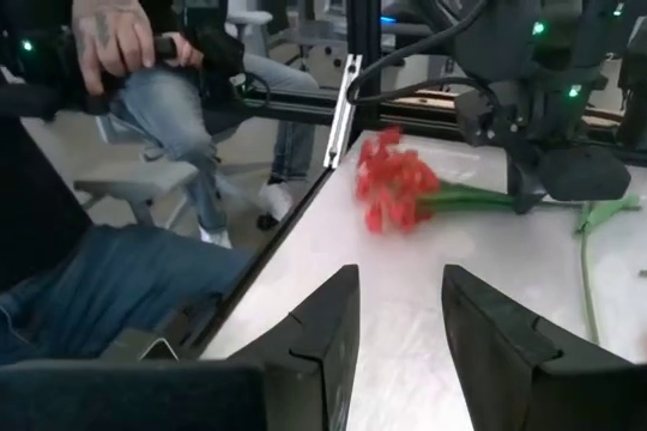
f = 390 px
[request] How far is the bloom located at (395,189) from where the fingertips are? (Unit: m) Roughly is fine. Answer in JSON.
[reply] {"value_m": 0.31}
